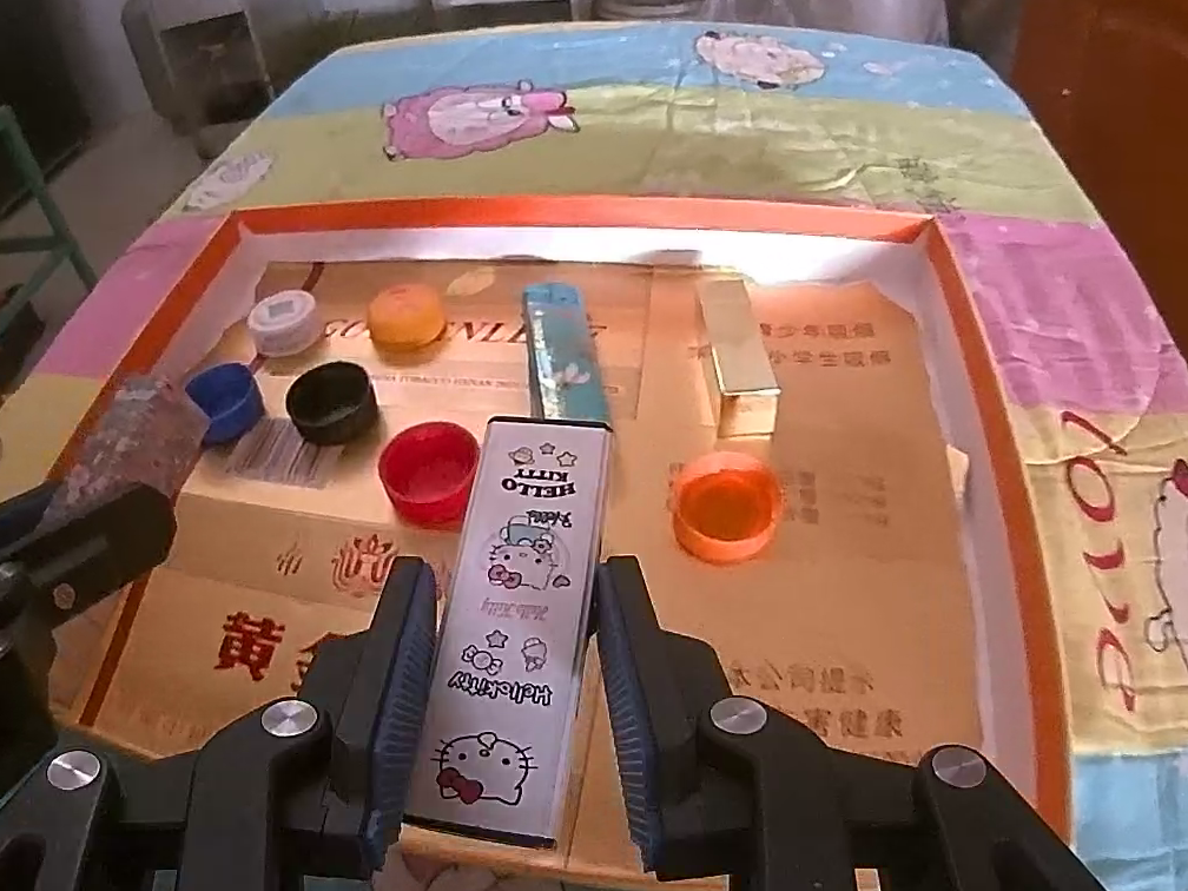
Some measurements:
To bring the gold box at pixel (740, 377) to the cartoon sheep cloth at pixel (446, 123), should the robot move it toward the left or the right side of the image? left
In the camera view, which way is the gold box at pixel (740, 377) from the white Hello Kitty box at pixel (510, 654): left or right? right
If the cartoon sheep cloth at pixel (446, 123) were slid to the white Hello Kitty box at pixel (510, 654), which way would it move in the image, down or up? down
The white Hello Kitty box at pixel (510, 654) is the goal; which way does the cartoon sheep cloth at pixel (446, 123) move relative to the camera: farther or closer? closer
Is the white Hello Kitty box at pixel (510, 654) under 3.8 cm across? yep
